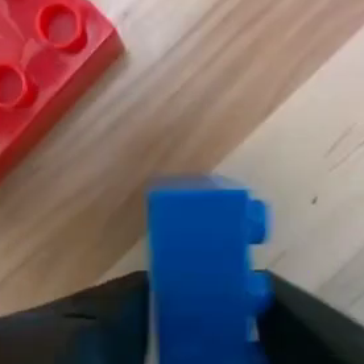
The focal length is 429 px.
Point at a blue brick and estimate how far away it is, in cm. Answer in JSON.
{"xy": [202, 306], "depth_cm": 8.0}
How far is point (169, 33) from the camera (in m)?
0.10
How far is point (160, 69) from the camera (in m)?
0.10
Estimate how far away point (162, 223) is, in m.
0.08
